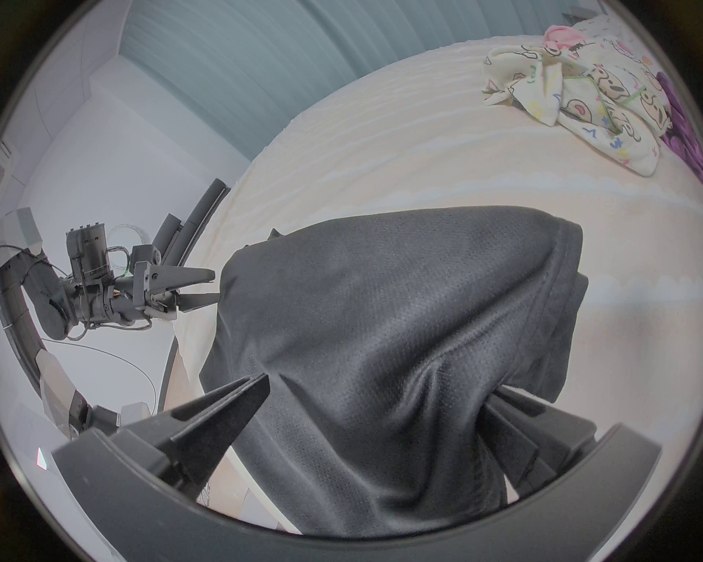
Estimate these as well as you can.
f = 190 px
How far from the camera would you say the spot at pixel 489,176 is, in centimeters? 11.0 cm
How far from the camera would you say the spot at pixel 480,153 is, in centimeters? 12.2 cm
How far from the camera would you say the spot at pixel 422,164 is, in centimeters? 15.4 cm
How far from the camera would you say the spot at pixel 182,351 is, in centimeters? 32.1 cm
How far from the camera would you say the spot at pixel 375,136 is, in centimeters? 23.2 cm
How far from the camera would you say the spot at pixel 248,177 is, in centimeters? 69.6 cm
